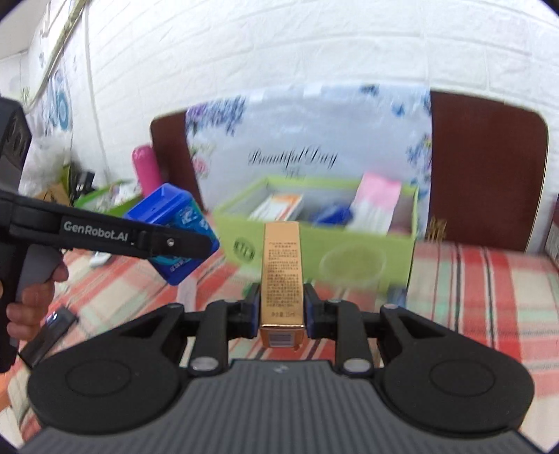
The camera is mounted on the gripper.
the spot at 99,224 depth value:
4.0 in
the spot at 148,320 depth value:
3.0 in
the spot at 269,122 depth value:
17.1 in
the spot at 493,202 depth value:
12.1 in
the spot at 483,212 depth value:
12.7 in
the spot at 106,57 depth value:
22.9 in
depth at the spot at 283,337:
4.6 in
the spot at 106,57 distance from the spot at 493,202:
43.0 in
